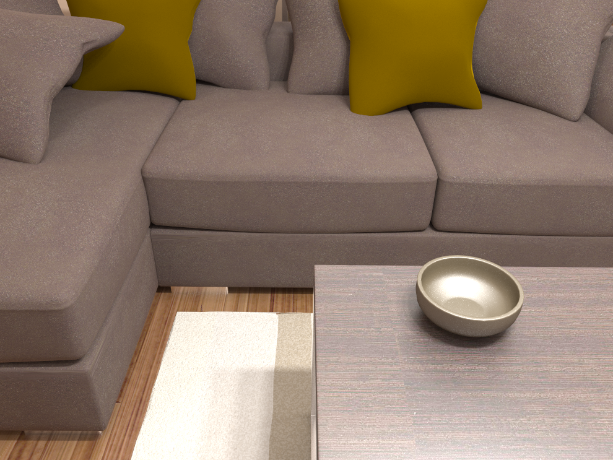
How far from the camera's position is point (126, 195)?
5.54 feet

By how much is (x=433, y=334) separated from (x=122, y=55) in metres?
1.80

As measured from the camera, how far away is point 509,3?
7.22ft

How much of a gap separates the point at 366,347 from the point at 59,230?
89 centimetres

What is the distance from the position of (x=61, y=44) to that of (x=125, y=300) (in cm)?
90

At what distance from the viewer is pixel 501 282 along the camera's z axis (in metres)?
1.21

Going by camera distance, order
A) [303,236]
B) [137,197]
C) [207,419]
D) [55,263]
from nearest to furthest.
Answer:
[55,263], [207,419], [137,197], [303,236]

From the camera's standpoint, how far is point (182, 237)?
1950 mm

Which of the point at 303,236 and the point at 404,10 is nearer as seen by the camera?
the point at 303,236

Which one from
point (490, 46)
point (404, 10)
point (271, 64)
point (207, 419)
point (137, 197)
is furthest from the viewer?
point (271, 64)

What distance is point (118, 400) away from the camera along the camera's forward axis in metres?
1.69

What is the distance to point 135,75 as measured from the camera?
2.31 metres

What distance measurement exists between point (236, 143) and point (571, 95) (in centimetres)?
129

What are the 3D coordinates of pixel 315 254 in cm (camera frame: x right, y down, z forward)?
(3, 9, 199)

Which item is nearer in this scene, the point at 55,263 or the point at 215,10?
the point at 55,263

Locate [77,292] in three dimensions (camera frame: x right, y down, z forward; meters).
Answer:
(-0.55, 0.15, 1.33)

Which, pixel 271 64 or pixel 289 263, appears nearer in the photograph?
pixel 289 263

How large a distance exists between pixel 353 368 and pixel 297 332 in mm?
894

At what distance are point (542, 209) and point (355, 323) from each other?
3.38 ft

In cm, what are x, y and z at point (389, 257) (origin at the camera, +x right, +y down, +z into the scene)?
(30, 10, 200)

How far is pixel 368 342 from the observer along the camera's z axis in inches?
44.3

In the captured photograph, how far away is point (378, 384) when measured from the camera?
103 centimetres

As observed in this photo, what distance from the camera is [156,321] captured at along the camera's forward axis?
6.53 feet
